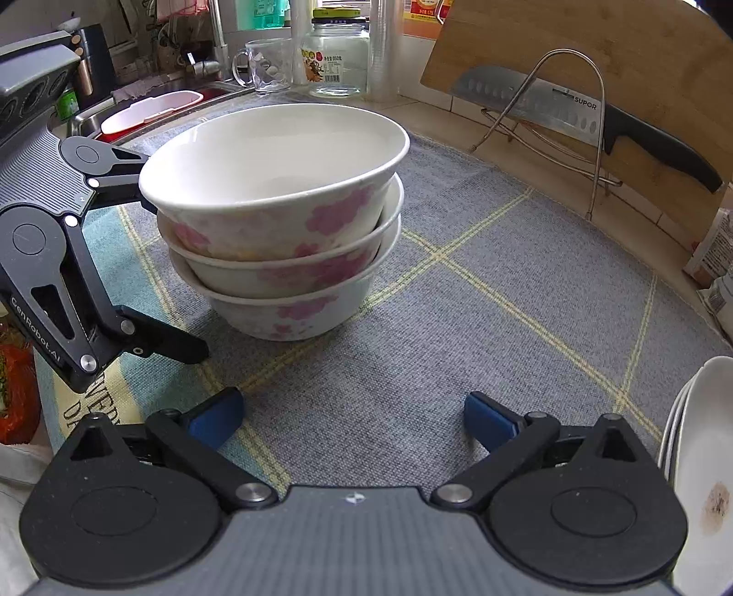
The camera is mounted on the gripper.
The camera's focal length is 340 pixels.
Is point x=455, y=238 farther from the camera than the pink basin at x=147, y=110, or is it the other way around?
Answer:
the pink basin at x=147, y=110
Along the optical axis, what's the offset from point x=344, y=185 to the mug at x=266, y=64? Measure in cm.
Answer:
32.2 centimetres
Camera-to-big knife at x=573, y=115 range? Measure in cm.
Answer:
22.5 centimetres
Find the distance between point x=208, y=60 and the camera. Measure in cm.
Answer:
53.5 centimetres
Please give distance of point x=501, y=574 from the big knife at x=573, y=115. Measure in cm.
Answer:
34.1 centimetres
